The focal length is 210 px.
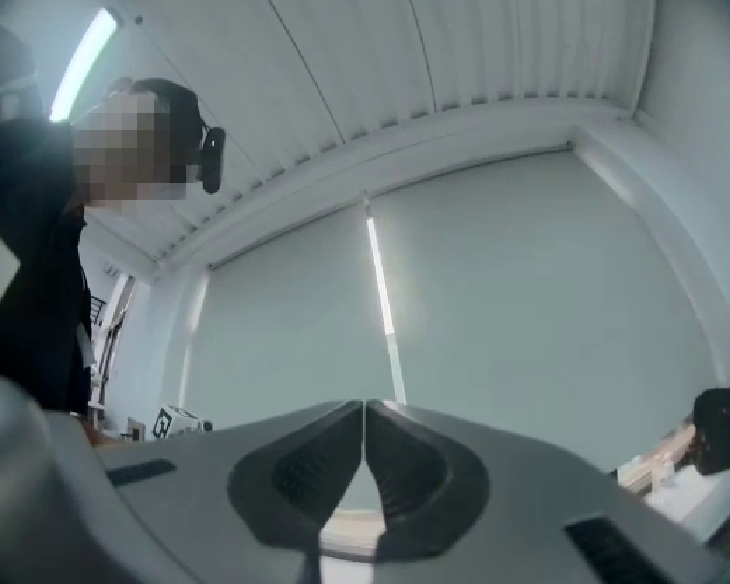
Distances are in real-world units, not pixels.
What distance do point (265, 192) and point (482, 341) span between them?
5.908 ft

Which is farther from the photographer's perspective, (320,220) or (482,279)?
(320,220)

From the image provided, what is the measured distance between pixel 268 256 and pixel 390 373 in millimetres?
1446

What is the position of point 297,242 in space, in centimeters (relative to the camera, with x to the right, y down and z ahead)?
(-56.9, -41.7, 172.4)

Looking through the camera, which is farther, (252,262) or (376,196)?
(252,262)

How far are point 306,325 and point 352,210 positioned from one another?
880 mm

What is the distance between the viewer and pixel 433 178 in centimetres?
145.9

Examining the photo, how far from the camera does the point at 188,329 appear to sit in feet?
4.55

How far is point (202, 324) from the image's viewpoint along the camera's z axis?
1444 mm

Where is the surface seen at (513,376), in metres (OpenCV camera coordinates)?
(0.772, 0.433, 0.921)

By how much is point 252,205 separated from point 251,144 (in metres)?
0.51

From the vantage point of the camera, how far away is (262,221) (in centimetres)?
171.0

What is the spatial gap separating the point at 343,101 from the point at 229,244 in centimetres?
149.0

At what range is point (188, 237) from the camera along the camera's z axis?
1929mm

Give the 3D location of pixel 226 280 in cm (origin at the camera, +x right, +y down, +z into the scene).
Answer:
(-130.1, -11.0, 177.8)

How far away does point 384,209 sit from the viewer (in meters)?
1.48

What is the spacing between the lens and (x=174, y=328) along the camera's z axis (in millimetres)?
1267

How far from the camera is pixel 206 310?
154.7 cm

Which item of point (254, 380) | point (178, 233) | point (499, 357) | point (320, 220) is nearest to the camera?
point (499, 357)

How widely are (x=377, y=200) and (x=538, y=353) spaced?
4.678 ft

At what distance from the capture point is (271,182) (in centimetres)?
140.6

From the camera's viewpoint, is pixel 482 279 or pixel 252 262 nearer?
pixel 482 279

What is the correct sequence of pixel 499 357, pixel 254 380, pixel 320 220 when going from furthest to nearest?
1. pixel 320 220
2. pixel 254 380
3. pixel 499 357
